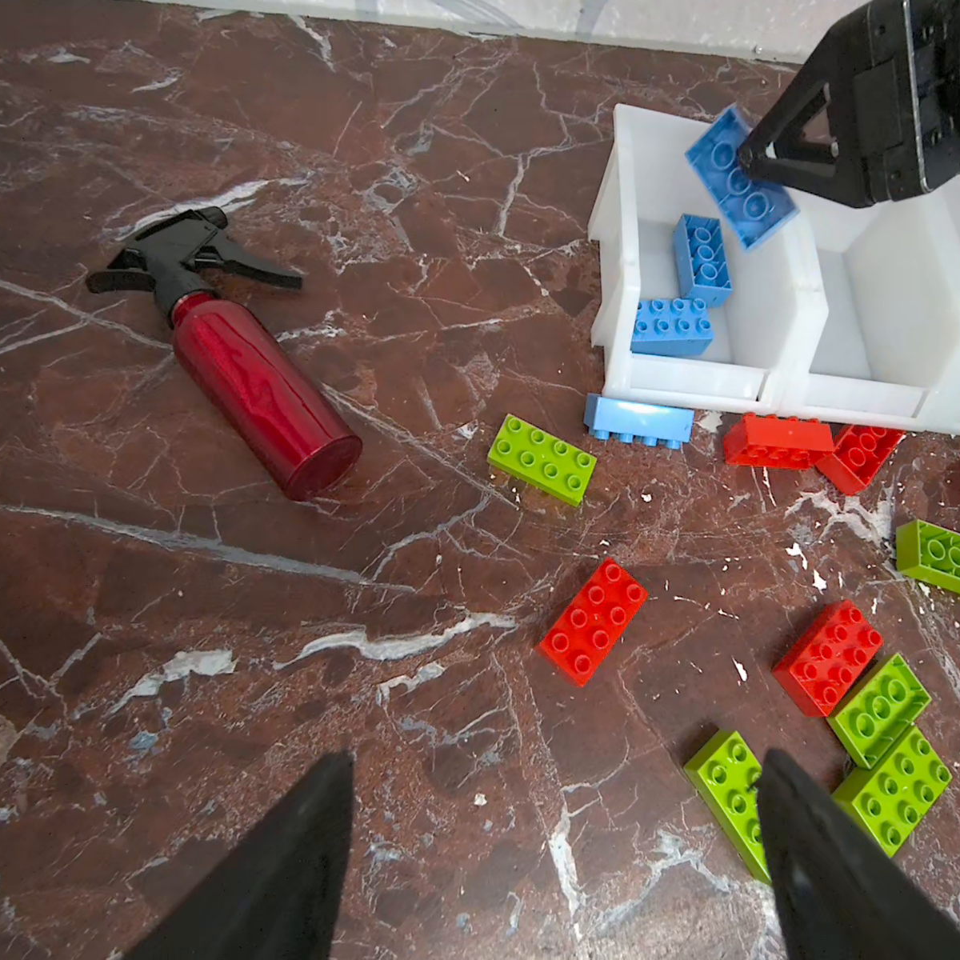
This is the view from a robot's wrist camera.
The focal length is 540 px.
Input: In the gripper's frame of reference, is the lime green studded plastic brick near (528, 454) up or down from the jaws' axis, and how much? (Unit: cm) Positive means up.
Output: -5.0
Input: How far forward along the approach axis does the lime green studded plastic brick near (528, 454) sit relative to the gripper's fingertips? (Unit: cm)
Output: 24.2
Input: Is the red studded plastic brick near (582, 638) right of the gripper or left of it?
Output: right
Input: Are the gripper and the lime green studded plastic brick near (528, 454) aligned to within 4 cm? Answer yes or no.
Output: no
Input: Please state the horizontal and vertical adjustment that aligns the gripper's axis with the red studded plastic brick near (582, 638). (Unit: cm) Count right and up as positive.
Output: [1.8, -11.9]
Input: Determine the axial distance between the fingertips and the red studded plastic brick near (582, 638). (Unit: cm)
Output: 16.7
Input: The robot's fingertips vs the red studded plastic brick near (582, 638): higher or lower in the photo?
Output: lower
